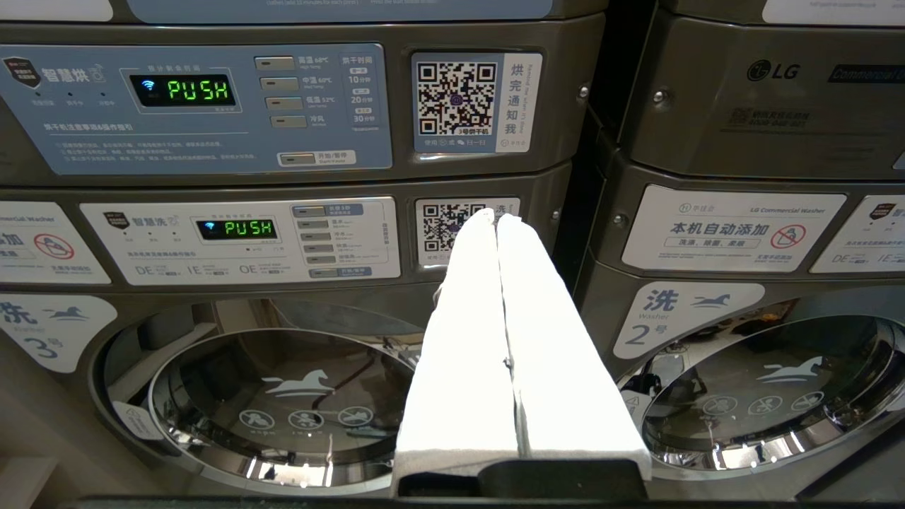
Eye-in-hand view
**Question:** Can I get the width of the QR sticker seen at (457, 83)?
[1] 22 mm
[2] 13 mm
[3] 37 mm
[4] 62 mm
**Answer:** [4]

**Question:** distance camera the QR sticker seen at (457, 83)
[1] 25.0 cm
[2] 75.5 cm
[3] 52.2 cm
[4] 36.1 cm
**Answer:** [4]

